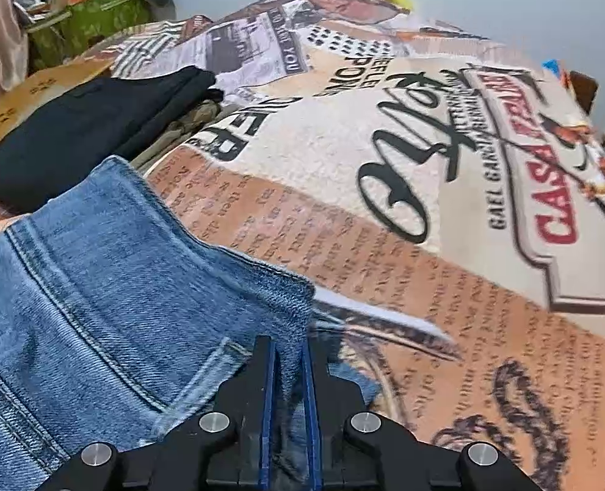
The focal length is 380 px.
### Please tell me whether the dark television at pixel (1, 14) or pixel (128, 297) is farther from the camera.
dark television not found

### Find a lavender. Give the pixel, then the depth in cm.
no lavender visible

